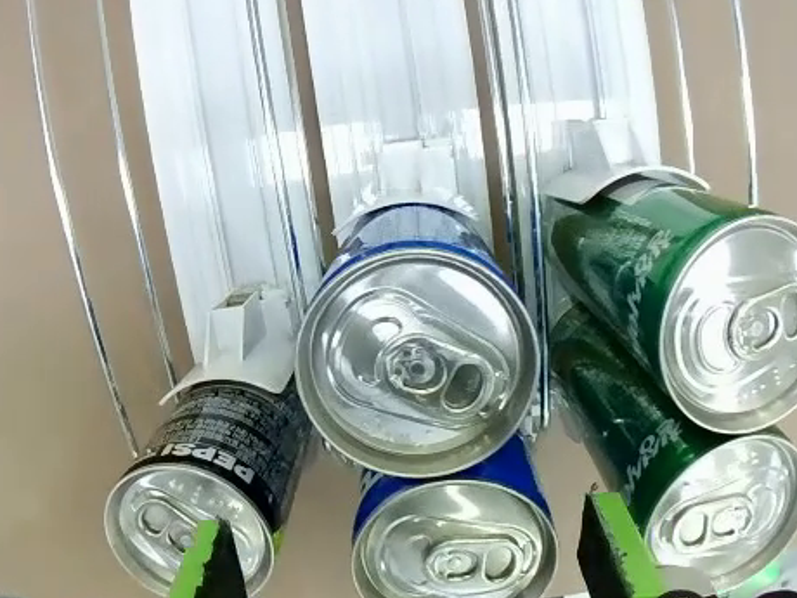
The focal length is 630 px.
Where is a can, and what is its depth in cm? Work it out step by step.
Position in the image: (416, 364)
Edge pixels: (307, 410), (508, 284)
Apparent size = √((508 - 307)² + (410 - 284)²) = 237 px
Physical size ≈ 5.0 cm
Depth = focal length × physical size / apparent size = 630 × 5.0 / 237 = 13.3 cm
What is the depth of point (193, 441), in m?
0.174
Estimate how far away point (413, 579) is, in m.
0.148
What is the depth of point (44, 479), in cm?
31.8
